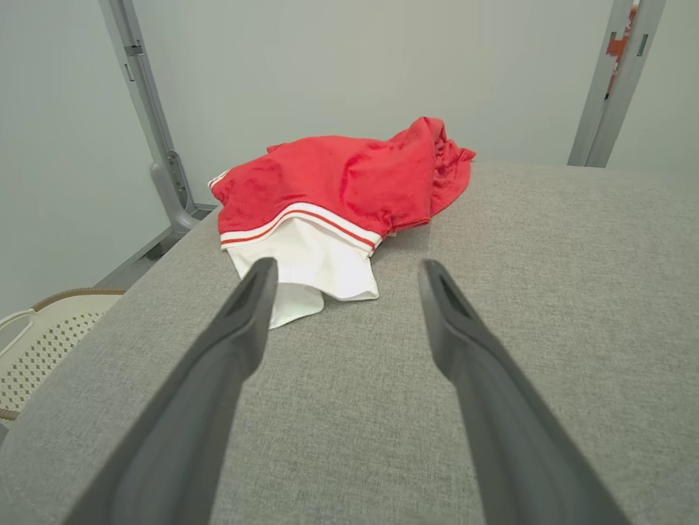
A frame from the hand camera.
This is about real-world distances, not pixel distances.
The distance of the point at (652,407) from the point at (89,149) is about 88.7 cm.
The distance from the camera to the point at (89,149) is 67.4 cm.
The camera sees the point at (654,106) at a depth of 64.2 cm.
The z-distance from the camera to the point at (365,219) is 29.6 cm.
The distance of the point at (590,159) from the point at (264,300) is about 84.0 cm.
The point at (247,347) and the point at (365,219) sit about 22.5 cm from each other.
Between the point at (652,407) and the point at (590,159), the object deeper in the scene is the point at (590,159).
